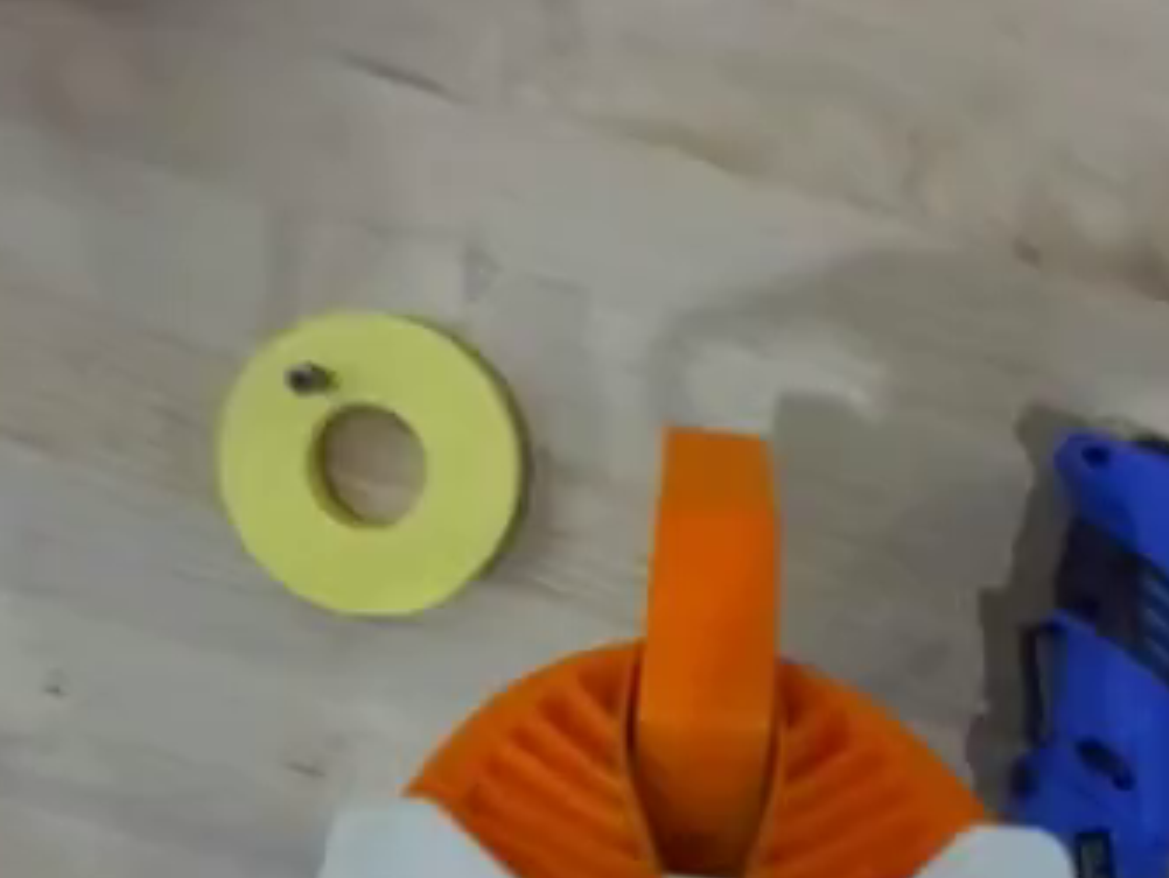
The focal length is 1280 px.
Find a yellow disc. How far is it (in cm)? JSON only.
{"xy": [355, 358], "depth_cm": 37.5}
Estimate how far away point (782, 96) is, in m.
0.370
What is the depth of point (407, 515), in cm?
38.4
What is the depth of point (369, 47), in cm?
37.3
